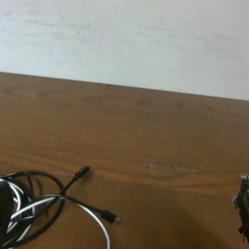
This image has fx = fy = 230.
<question>Camera view: the pale scuff at (167, 166) left or right of the gripper? Answer in a sentence.</question>
<answer>That's right.</answer>
<question>Please report the distance between the fingertips and the black plug at (81, 170). Answer in a sentence.</question>
<answer>It's 0.217 m.</answer>
<question>tcp to the pale scuff at (167, 166) along the approach axis, how far
Answer in a sentence.</question>
<answer>I'd say 0.223 m.</answer>
